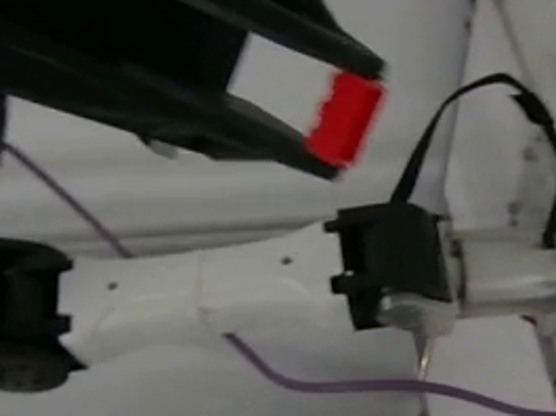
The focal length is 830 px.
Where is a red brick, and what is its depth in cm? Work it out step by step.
Position in the image: (349, 116)
Edge pixels: (324, 162), (363, 79)
Apparent span = sqrt((363 - 324)^2 + (162 - 79)^2) = 92 px
True span: about 2.5 cm
Distance from the camera = focal length * true span / apparent span = 830 * 2.5 / 92 = 22.6 cm
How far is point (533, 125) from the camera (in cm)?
63.2
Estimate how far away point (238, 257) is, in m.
0.564
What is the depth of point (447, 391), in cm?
101.7
